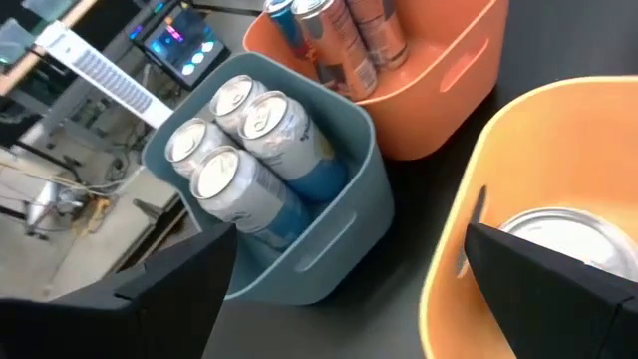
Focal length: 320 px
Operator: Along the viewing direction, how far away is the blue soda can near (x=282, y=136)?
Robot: 11.1 inches.
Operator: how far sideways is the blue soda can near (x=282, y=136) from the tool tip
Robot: 1.8 inches left.
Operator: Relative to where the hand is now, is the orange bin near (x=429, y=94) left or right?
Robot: Right.
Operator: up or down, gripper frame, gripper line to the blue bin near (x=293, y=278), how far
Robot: 3.7 inches down.
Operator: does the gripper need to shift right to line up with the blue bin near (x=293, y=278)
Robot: No.
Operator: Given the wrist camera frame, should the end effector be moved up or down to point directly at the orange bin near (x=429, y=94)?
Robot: Up.
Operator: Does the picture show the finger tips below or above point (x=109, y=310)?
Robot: Above.
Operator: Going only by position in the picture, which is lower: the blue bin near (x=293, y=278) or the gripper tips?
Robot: The blue bin near (x=293, y=278).
